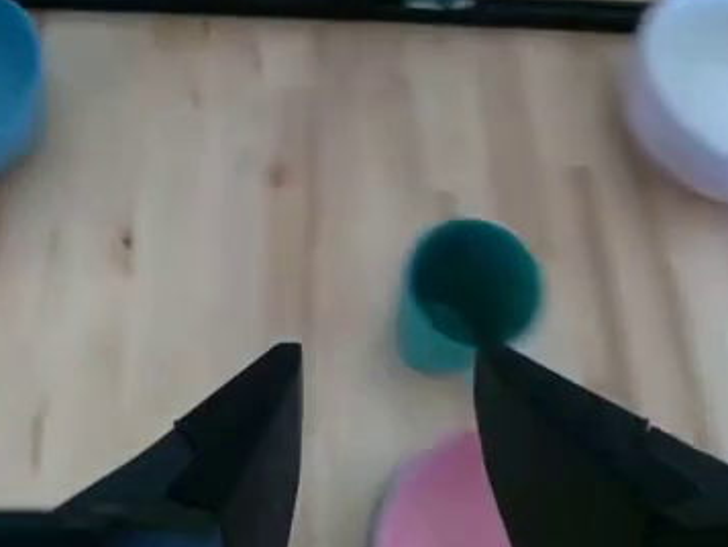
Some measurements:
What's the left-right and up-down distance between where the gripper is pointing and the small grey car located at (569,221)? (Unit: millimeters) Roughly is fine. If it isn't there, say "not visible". not visible
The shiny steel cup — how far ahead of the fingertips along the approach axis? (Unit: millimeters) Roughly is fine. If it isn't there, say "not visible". not visible
Where in the image can you see a pink bowl? If it isn't there, say "not visible". (441,531)
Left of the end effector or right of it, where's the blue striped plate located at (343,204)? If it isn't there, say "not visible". not visible
